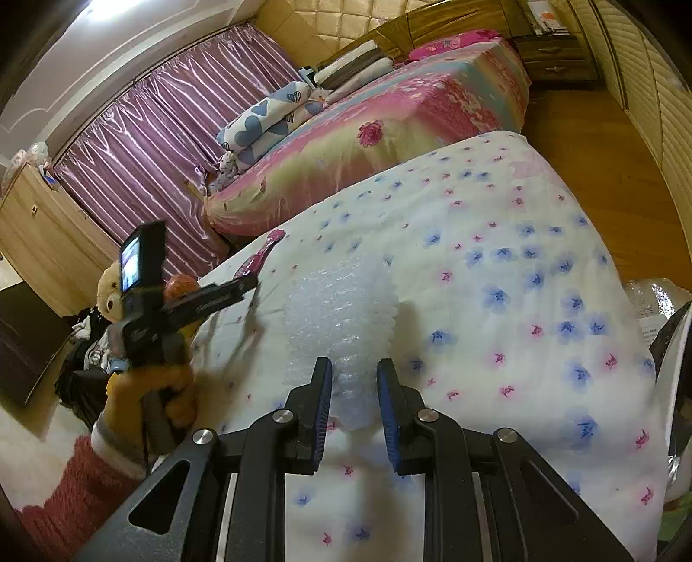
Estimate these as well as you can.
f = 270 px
the surface at x=248, y=116 observed depth = 1.295 m
the surface at x=345, y=487 observed depth = 0.105 m
the surface at x=312, y=391 observed depth = 0.093 m
